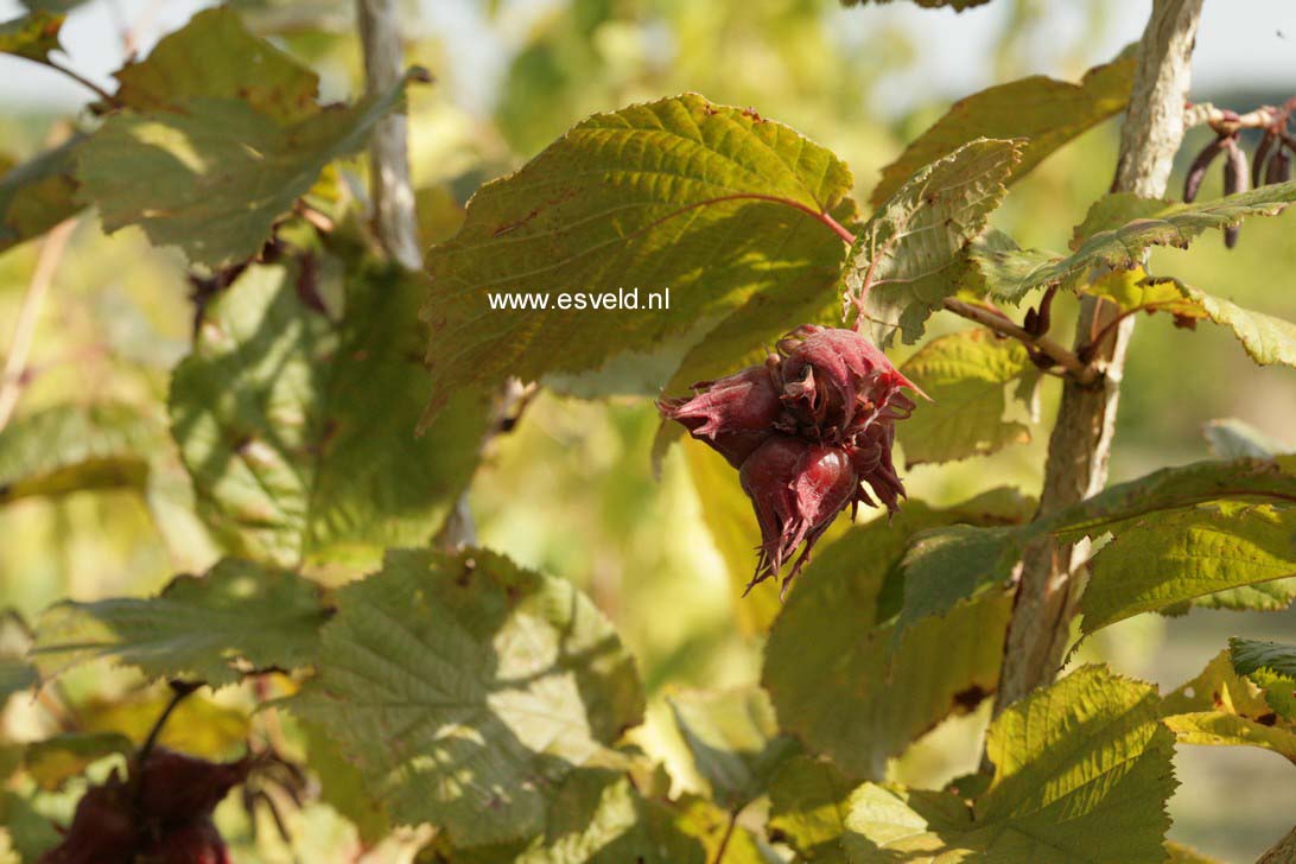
> distance camera the twig at pixel (1024, 338)
Measure in millimetres. Digits only.
433
> The dried red husk at pixel (805, 437) nearer to the lens than the green leaf at pixel (639, 237)?
yes
> Let me know the depth of the spot at pixel (405, 389). Measure in millimetres. Digits only.
581
> How far off is the spot at pixel (303, 425) from whoever took this picture? Measure in millimetres. Digits only.
586
